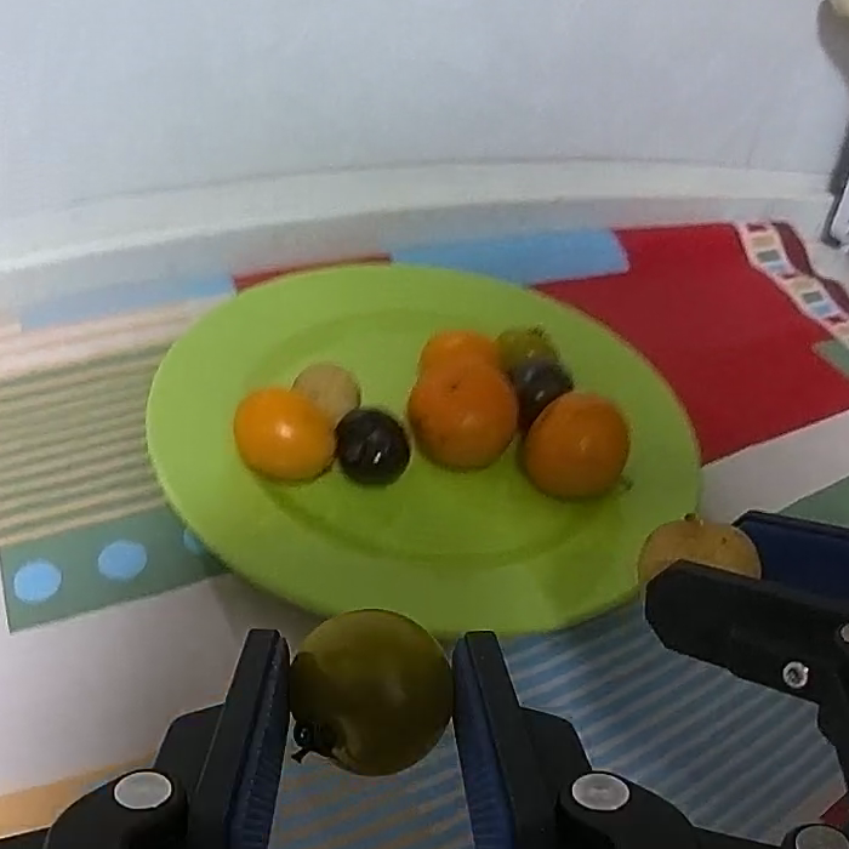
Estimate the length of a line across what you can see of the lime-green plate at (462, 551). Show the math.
Actual span: about 21.4 cm
Edges: (148, 398), (697, 499)
Apparent span = sqrt((697 - 148)^2 + (499 - 398)^2) = 558 px
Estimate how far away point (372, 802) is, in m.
0.190
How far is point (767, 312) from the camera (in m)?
0.427
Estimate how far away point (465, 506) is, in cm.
27.2
